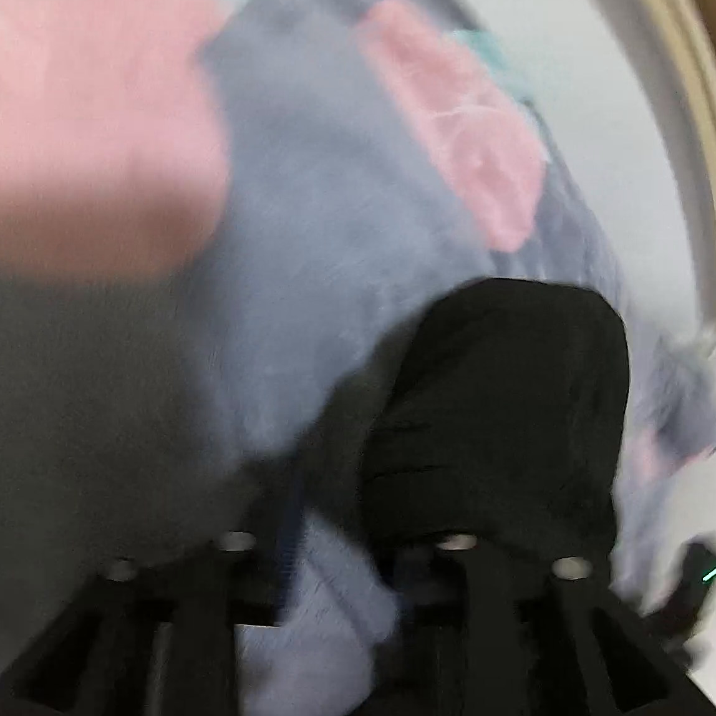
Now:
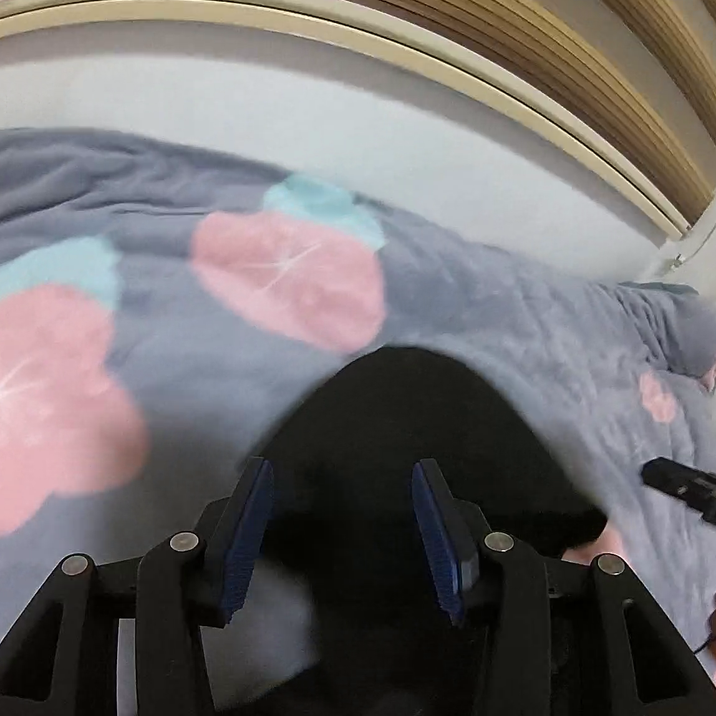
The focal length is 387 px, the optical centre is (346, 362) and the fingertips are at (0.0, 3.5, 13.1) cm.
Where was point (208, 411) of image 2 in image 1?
[353, 218]
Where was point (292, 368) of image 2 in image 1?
[458, 229]
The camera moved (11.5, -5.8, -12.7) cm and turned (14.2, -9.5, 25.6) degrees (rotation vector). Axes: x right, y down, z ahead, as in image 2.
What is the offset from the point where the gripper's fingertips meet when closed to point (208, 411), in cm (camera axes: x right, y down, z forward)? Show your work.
Same point in image 1: (353, 218)
Lens distortion: small
Corrected for the turn = (353, 218) rotated by (-14.2, 9.5, -25.6) degrees = (374, 313)
Shift in x = 374 - 208 = 166 px
Pixels from centre = 374 - 346 = 28 px
Depth = (focal length * move right - pixels from centre * move ahead) / shift = (387 * 11.5 - 28 * (-12.7)) / 166 = (4450.5 - (-355.6)) / 166 = 4806.1 / 166 = 29.0 cm
Right of the camera: about -11.0 cm
Down from the camera: about 3.8 cm
From the fingertips = (right, down, depth) - fingertips = (-11.0, 3.8, 29.0) - (0.0, 3.5, 13.1) = (-11.0, 0.3, 15.9) cm
Between the fingers? no
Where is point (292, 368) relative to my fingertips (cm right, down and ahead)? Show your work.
Same point in image 1: (458, 229)
Lens distortion: small
Corrected for the turn = (458, 229) rotated by (-14.2, 9.5, -25.6) degrees = (471, 275)
Shift in x = 471 - 292 = 179 px
Pixels from centre = 471 - 346 = 125 px
Depth = (focal length * move right - pixels from centre * move ahead) / shift = (387 * 11.5 - 125 * (-12.7)) / 179 = (4450.5 - (-1587.5)) / 179 = 6038 / 179 = 33.7 cm
Right of the camera = (x - centre x) * depth / focal length = (292 - 346) * 33.7 / 387 = -4.7 cm
Down from the camera = (y - centre y) * depth / focal length = (368 - 362) * 33.7 / 387 = 0.5 cm
From the fingertips = (right, down, depth) - fingertips = (-4.7, 0.5, 33.7) - (0.0, 3.5, 13.1) = (-4.7, -3.0, 20.6) cm
Between the fingers? no
